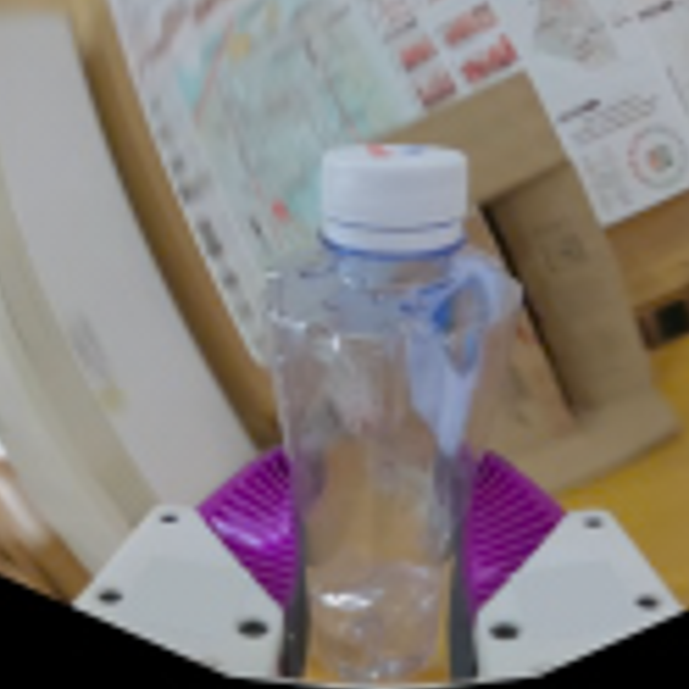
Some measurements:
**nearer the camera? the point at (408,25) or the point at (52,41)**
The point at (408,25)

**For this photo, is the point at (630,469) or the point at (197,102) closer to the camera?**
The point at (630,469)

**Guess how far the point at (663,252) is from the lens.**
579 mm

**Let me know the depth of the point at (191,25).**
739 mm

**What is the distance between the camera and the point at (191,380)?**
924 mm

